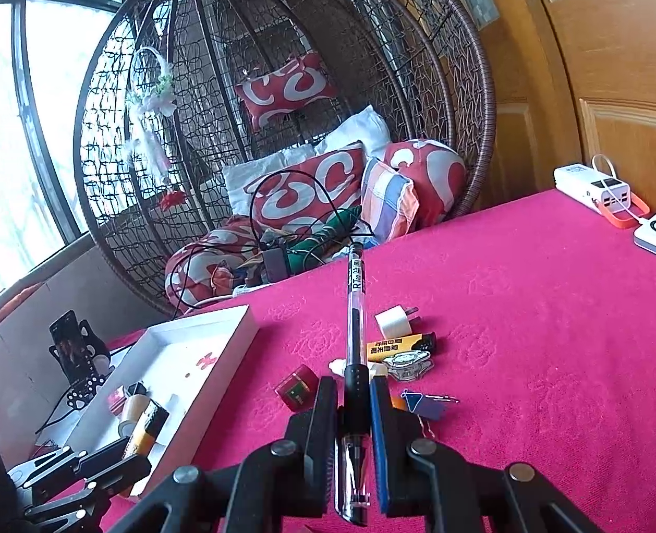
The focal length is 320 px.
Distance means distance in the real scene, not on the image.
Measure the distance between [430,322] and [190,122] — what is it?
3.348ft

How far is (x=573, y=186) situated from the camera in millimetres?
397

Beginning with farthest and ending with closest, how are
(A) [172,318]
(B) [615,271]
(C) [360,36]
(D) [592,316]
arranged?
1. (C) [360,36]
2. (A) [172,318]
3. (B) [615,271]
4. (D) [592,316]

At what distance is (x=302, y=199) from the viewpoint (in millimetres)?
927

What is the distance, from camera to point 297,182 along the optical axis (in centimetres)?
94.3

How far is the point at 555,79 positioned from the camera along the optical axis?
0.390 metres

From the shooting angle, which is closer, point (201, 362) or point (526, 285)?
point (526, 285)

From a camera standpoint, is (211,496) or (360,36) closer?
(211,496)

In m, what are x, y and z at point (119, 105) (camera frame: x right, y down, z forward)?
(-0.604, -0.479, 0.698)

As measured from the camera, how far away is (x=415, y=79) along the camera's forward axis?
30.09 inches

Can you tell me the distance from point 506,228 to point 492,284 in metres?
0.141

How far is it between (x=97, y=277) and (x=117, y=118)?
458 mm

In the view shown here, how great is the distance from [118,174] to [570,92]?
1079mm

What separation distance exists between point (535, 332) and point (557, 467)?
134 millimetres

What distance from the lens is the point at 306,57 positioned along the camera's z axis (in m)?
0.887

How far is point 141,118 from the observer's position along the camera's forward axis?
66.5 cm

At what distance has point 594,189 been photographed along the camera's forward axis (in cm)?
33.8

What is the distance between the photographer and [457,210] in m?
0.520

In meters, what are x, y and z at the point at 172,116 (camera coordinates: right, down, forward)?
(-0.512, -0.503, 0.886)

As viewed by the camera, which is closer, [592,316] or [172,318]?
[592,316]

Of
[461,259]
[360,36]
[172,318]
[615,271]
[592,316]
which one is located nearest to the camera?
[592,316]

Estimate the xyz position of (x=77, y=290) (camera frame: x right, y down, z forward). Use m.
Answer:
(-0.677, 0.041, 0.672)

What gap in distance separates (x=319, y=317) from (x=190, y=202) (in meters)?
0.755
